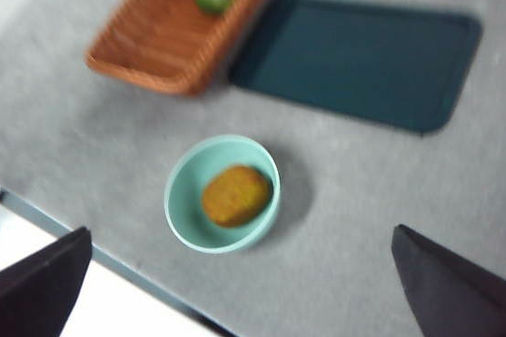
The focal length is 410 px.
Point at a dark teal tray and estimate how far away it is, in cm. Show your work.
Location: (386, 64)
Edges: (256, 27), (462, 78)
Size in pixels = √((462 - 256)² + (78 - 27)²) = 212 px
Actual size ≈ 26.0 cm
Depth = focal length · actual size / size in pixels = 410 · 26.0 / 212 = 50.3 cm
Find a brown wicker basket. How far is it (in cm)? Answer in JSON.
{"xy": [158, 44], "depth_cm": 59.7}
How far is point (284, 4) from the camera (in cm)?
55.7
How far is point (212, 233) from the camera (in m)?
0.421
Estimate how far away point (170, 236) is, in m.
0.458
